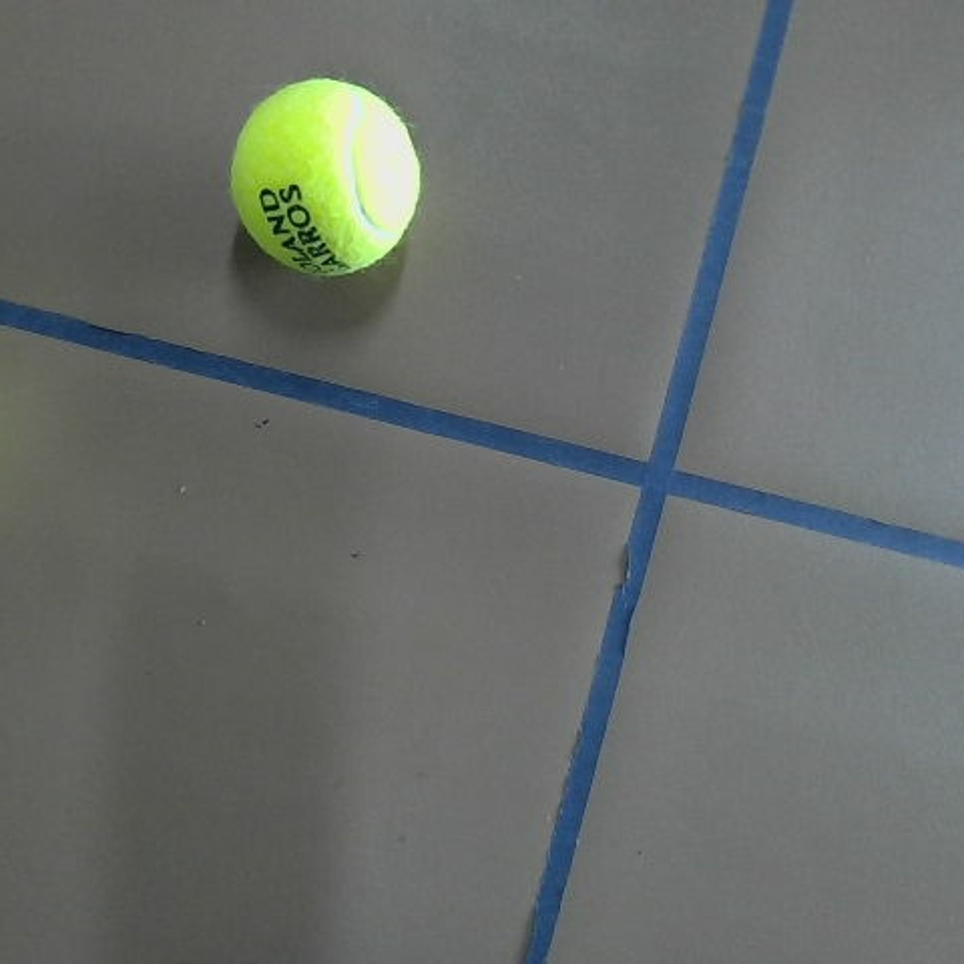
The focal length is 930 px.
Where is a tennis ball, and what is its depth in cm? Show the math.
Position in the image: (324, 159)
Opposite edges: (325, 79), (325, 274)
Size in pixels = 274 − 79 = 195 px
Actual size ≈ 6.5 cm
Depth = focal length × actual size / size in pixels = 930 × 6.5 / 195 = 31.0 cm
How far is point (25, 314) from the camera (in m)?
0.38
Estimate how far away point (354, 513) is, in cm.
37.4
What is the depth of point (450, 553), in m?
0.37
